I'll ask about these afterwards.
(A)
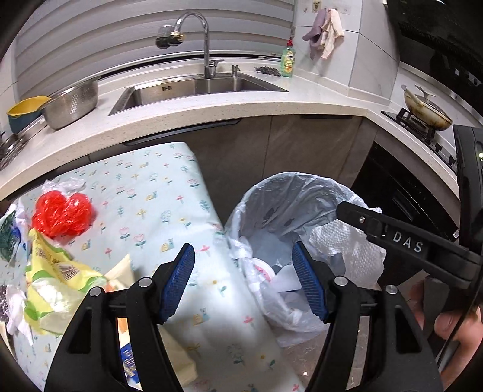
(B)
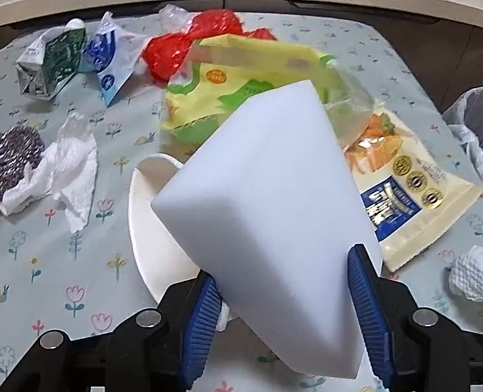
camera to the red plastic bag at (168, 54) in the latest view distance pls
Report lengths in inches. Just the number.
13.0
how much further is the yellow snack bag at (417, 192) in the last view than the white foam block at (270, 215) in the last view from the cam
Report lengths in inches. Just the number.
5.2
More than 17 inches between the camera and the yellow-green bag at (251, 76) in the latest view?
No
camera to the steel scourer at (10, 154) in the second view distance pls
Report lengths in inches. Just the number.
9.9
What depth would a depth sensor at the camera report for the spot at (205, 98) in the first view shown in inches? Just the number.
17.0
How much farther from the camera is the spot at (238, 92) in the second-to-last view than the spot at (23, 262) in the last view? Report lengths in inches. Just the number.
10.0
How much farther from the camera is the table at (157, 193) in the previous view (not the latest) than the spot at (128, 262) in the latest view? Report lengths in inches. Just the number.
1.7
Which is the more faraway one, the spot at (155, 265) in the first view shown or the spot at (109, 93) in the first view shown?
spot at (109, 93) in the first view shown
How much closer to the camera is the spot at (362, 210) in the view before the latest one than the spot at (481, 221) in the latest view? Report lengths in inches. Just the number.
4.5
